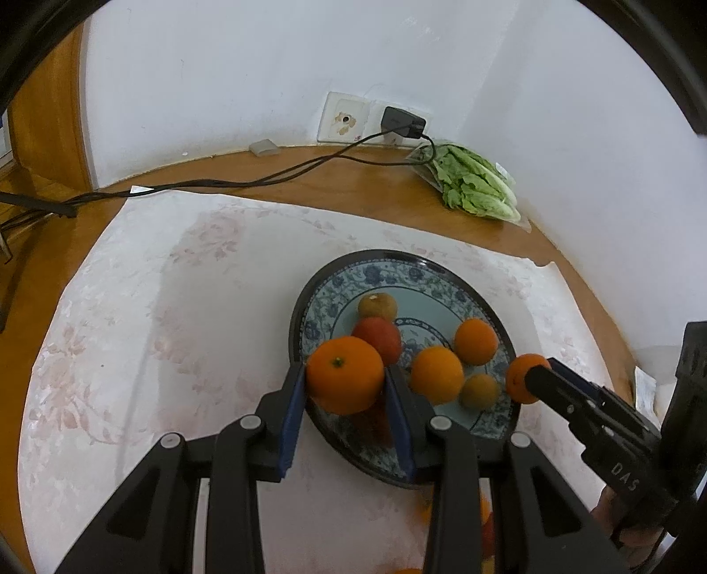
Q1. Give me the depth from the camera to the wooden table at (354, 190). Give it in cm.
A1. 31.3 centimetres

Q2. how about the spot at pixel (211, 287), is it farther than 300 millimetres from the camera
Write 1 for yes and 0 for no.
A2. 0

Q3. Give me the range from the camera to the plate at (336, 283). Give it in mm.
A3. 188 millimetres

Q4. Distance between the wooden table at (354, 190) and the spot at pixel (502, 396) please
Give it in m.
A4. 0.273 metres

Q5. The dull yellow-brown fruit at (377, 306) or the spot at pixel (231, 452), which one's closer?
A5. the spot at pixel (231, 452)

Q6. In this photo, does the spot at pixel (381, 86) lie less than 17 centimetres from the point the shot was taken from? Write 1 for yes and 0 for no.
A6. 0

